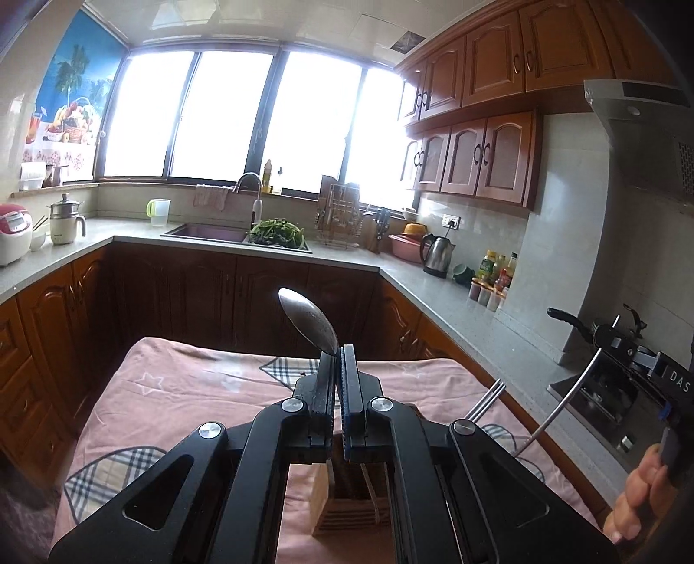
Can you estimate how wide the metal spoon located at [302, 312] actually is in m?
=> I'd estimate 0.012 m.
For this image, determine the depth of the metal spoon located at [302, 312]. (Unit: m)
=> Depth: 0.105 m.
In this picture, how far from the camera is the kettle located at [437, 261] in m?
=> Looks like 1.410 m.
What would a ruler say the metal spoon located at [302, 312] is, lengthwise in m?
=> around 0.035 m
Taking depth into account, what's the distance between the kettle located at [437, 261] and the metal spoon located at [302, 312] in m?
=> Looks like 1.438 m.
